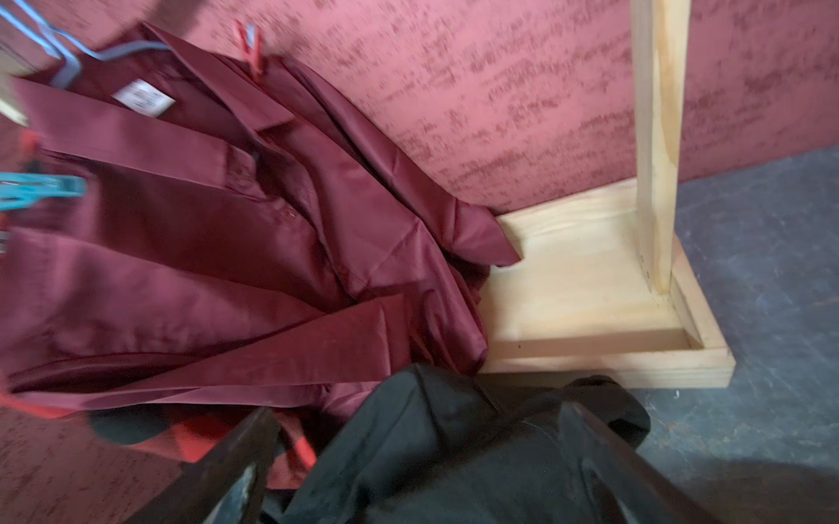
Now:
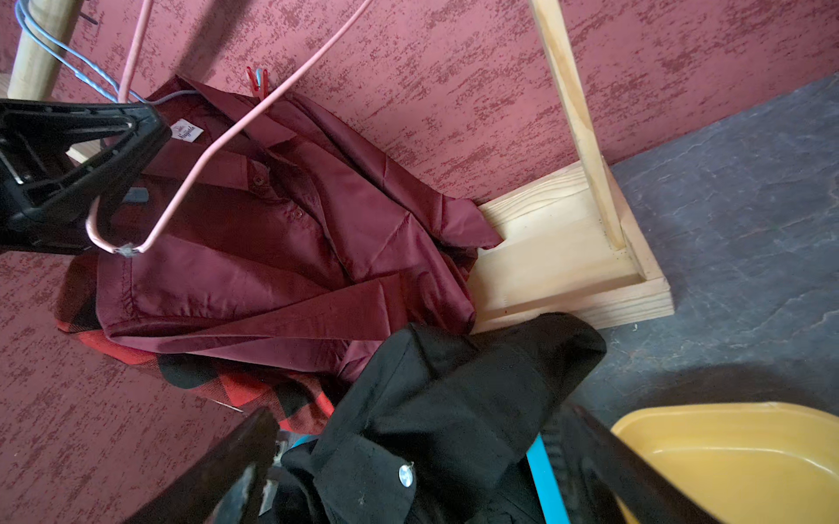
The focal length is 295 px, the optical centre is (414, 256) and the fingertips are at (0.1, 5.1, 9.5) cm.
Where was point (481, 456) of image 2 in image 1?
out of view
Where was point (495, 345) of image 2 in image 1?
[527, 425]
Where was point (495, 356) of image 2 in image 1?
[528, 444]
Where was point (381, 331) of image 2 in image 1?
[379, 369]
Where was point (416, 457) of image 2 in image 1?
out of view
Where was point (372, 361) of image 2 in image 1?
[366, 406]
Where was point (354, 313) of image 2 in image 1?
[348, 348]
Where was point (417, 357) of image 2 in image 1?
[422, 413]
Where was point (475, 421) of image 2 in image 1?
out of view
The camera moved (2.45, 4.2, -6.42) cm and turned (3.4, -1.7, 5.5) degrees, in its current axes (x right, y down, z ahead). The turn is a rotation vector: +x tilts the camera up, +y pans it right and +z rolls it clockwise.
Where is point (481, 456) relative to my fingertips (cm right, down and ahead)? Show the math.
Match in image 1: out of view, so can't triangulate
Depth by eye: about 23.0 cm
Right of the camera: about 5.2 cm
Down from the camera: about 14.6 cm
Offset = (right, down, depth) - fingertips = (5.2, 14.6, 23.0) - (0.1, 5.1, 9.5) = (5.1, 9.5, 13.5) cm
Between the fingers? no
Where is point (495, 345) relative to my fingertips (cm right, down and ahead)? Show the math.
Match in image 1: (527, 425)
Lens distortion: small
Without the rotation = (527, 425) rotated by (-3.4, 1.7, -5.5) degrees = (559, 439)
Shift in y = 439 - 345 = 94 px
Pixels from centre = 439 - 256 = 183 px
Depth = (focal length * move down - pixels from centre * move ahead) / shift = (295 * 4.2 - 183 * (-6.42)) / 94 = (1239 - (-1174.86)) / 94 = 2413.86 / 94 = 25.7 cm
Right of the camera: about 7.1 cm
Down from the camera: about 7.3 cm
Offset = (right, down, depth) - fingertips = (7.1, 7.3, 25.7) - (0.1, 5.1, 9.5) = (7.0, 2.2, 16.2) cm
Between the fingers? no
